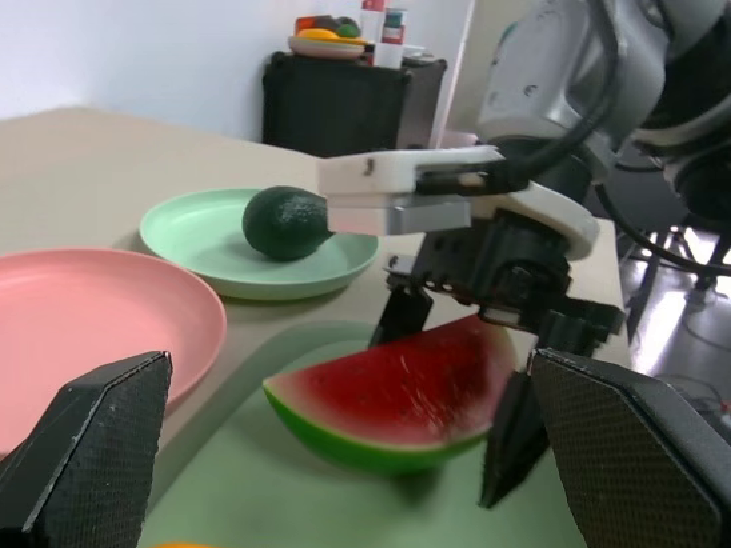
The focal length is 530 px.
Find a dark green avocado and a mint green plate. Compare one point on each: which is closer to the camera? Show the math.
Dark green avocado: pixel (284, 223), depth ≈ 39.5 cm
Mint green plate: pixel (192, 230), depth ≈ 46.7 cm
Compare the depths: 39.5 < 46.7
Closer to the camera: dark green avocado
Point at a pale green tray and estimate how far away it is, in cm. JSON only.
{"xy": [228, 490], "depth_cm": 22.7}
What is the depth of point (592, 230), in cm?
21.0
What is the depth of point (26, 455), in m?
0.064
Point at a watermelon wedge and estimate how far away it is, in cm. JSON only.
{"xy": [398, 407], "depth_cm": 21.2}
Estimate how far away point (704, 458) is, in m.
0.061
